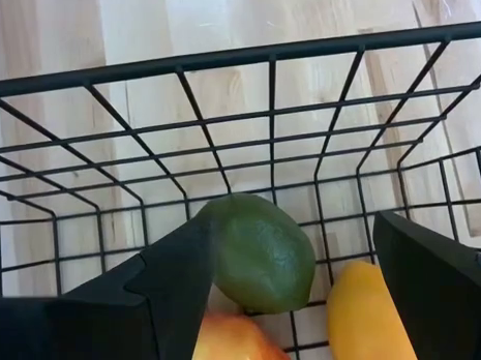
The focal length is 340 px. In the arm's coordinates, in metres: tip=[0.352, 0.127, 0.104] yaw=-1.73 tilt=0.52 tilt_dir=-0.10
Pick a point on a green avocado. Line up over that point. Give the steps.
Green avocado: at (257, 252)
Where the gripper would land: (295, 225)
Error right in the image ≈ -0.020 m
Error up in the image ≈ -0.013 m
Image right, in the arm's axes = (cos(yaw), sin(yaw)) = (cos(-1.73), sin(-1.73)) = (-0.159, -0.987)
Image up, in the arm's axes = (-sin(yaw), cos(yaw)) = (0.987, -0.159)
Move = error right × image right + error up × image up = -0.020 × (-0.159, -0.987) + (-0.013) × (0.987, -0.159) = (-0.010, 0.022) m
New position = tip + move = (0.352, 0.127) + (-0.010, 0.022) = (0.342, 0.149) m
Length of the move = √((-0.010)² + 0.022²) = 0.024 m
Lined up to begin with (within 0.02 m)? 0.024 ≥ 0.02, so no
